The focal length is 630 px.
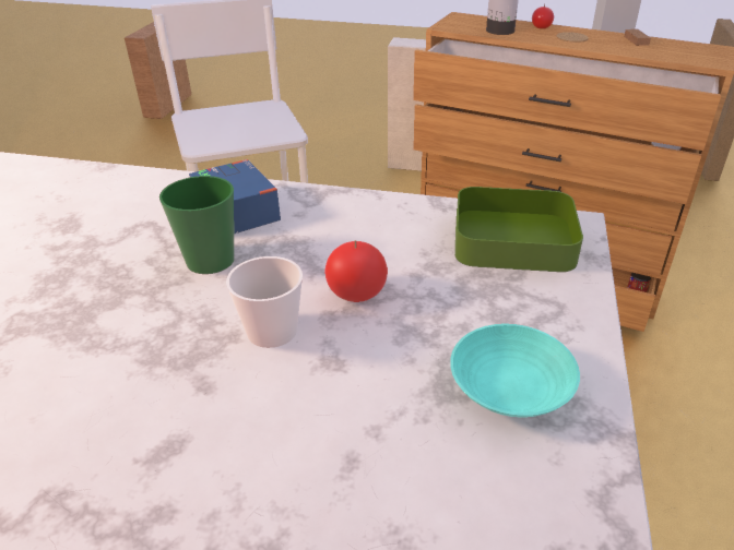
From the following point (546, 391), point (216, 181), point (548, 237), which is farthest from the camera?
point (548, 237)

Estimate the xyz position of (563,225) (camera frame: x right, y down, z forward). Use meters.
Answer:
(0.290, -0.074, 0.924)

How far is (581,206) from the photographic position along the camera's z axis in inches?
79.75

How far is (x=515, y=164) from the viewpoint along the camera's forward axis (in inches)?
75.11

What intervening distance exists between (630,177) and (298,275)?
4.482 ft

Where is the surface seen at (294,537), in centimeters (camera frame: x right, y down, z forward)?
(-6.1, 22.2, 54.1)

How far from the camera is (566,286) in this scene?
81.0 cm

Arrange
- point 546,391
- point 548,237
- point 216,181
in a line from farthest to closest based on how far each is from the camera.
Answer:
point 548,237 > point 216,181 > point 546,391

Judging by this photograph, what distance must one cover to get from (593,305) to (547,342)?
0.419 ft

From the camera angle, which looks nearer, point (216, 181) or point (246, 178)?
point (216, 181)

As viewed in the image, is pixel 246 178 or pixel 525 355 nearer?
pixel 525 355

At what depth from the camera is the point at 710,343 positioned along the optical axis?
2043 millimetres

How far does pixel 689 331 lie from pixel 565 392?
1706 mm

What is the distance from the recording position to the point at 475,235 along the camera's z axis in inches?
35.69

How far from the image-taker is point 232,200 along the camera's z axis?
0.810 meters

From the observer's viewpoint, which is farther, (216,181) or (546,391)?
(216,181)

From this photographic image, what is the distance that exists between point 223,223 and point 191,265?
8.0 cm

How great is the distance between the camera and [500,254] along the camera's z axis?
32.75 inches

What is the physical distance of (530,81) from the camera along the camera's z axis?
1738 millimetres

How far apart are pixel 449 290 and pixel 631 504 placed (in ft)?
1.118

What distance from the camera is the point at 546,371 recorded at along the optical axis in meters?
0.679

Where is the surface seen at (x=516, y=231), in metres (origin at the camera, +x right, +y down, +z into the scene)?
(0.217, -0.063, 0.912)

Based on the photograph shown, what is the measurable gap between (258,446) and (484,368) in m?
0.252
